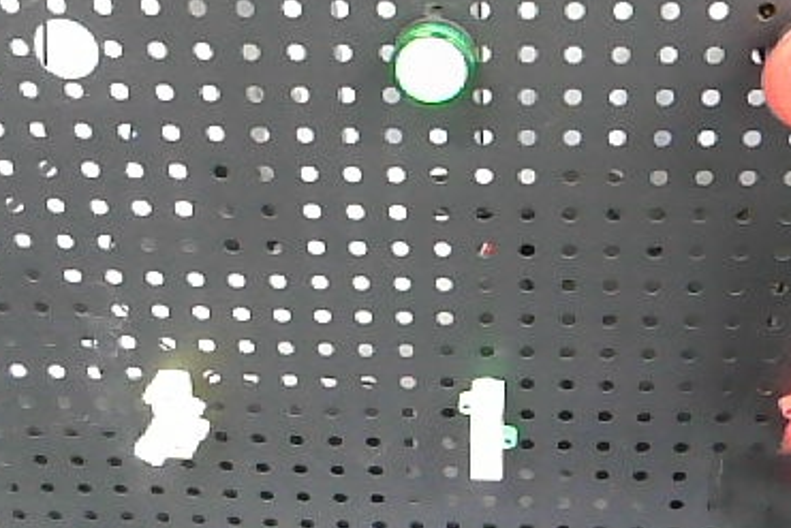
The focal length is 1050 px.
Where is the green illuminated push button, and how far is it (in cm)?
(435, 63), 34.6 cm
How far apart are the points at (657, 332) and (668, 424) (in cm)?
4.7
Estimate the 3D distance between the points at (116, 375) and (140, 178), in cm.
9.7
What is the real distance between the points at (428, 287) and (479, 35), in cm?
10.4
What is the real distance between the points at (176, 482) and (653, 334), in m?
0.219
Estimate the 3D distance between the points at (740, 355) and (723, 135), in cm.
9.7
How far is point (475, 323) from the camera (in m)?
0.408
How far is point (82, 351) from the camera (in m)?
0.428
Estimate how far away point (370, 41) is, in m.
0.357
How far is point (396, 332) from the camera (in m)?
0.411
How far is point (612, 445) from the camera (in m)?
0.433
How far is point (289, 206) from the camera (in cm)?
38.6
